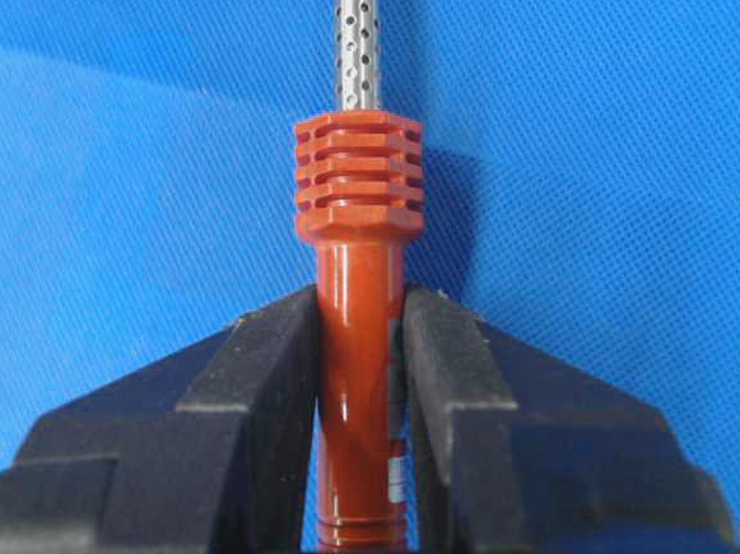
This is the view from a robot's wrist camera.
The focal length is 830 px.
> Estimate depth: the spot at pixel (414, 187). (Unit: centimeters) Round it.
15
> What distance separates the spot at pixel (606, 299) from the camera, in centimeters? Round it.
15
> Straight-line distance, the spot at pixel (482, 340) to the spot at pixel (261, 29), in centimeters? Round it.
9
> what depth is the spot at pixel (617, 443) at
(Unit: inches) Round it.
3
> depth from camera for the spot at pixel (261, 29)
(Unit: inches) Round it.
6
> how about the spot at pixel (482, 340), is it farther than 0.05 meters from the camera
Yes.
